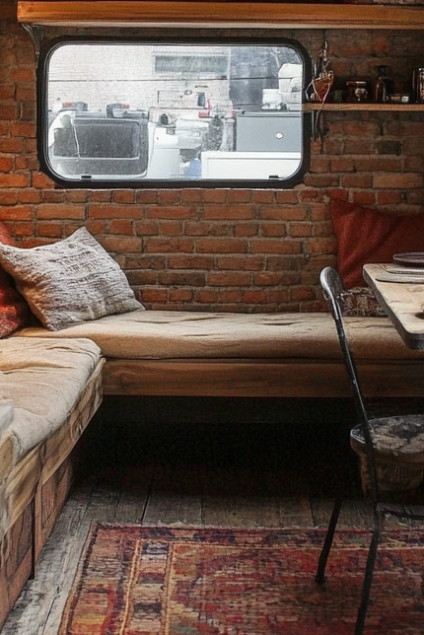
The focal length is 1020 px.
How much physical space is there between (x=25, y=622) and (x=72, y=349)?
4.09ft

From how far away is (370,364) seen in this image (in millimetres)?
4316

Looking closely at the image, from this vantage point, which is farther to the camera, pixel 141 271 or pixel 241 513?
pixel 141 271

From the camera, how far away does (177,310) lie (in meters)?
5.08

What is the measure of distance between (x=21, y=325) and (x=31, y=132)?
3.34 feet

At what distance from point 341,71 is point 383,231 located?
82 centimetres

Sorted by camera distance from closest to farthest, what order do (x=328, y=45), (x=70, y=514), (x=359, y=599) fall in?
(x=359, y=599) → (x=70, y=514) → (x=328, y=45)

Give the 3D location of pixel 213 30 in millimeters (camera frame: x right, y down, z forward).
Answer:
(6, -1419, 4945)

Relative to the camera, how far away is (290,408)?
4.59 meters

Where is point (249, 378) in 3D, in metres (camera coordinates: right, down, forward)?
(0.16, 0.25, 4.35)

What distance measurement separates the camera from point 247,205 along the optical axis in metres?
5.03

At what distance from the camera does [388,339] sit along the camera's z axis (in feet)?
14.2

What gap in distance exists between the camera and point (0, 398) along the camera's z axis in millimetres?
3501

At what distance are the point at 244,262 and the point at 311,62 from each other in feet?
3.43

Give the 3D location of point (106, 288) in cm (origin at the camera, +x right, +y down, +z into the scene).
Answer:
(-50, -14, 482)

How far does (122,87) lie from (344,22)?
1152 mm

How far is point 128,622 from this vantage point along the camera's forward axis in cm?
324

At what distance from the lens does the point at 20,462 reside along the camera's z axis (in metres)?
3.17

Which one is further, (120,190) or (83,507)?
(120,190)

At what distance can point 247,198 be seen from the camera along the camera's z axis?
5.02 meters

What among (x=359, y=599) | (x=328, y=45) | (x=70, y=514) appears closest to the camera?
(x=359, y=599)

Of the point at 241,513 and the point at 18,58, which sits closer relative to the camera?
the point at 241,513

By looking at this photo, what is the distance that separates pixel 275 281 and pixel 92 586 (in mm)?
2041
